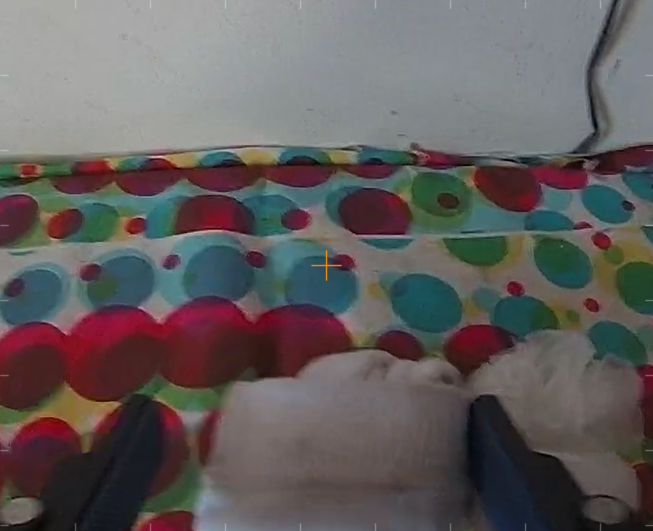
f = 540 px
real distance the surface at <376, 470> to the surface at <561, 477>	3.5cm
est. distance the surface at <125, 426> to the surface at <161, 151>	14.9cm
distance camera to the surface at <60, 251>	18.2cm
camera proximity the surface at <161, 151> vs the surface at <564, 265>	the surface at <564, 265>
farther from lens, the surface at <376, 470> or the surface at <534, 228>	the surface at <534, 228>
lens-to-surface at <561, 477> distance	8.1cm
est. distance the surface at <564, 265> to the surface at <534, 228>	2.0cm
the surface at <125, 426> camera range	9.4cm
